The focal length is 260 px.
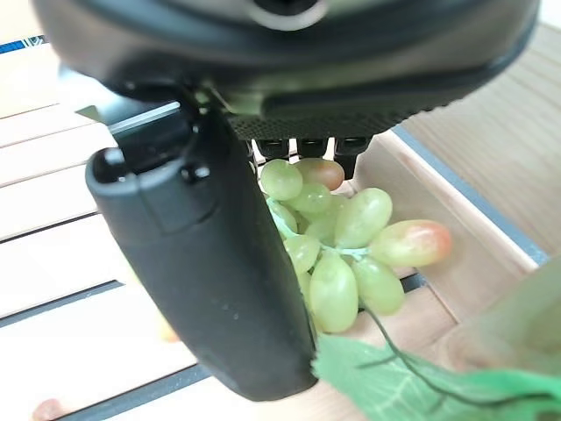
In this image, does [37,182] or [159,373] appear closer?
[159,373]

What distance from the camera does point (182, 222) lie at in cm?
5.5

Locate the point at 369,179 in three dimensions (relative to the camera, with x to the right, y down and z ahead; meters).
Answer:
(0.059, -0.026, 0.177)

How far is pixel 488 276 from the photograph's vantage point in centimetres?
12.5

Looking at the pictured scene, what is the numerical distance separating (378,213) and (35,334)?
0.21 metres

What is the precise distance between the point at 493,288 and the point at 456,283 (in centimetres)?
1.5

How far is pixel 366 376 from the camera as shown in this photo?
4.71 inches

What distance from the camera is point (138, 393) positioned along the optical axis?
0.446 feet

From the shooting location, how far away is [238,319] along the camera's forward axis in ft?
0.23

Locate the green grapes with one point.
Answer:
[342,243]

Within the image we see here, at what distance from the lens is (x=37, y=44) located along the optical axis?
0.25 m

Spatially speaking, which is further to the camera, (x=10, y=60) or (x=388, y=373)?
(x=10, y=60)

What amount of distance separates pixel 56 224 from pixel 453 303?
280 mm

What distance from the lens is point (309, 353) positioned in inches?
3.70

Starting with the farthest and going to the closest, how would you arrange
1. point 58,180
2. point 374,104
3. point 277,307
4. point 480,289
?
point 58,180 > point 480,289 > point 277,307 > point 374,104

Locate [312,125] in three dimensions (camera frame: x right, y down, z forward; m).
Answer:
(0.008, -0.024, 0.069)

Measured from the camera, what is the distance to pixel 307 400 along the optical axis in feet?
0.43

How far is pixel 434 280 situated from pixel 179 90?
0.486 ft
